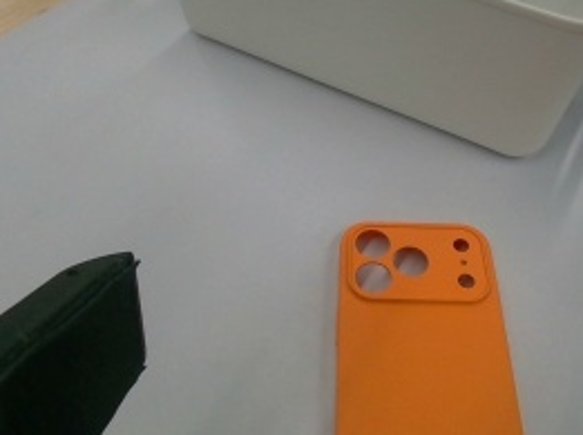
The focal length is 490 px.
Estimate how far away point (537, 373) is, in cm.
21.6
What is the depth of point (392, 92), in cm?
29.1
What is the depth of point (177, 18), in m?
0.370
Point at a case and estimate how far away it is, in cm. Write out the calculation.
Location: (427, 362)
Opposite edges: (338, 364), (510, 364)
Size in the image = 510 − 338 = 172 px
Real size ≈ 7.5 cm
Distance from the camera = focal length × real size / size in the image = 490 × 7.5 / 172 = 21.4 cm
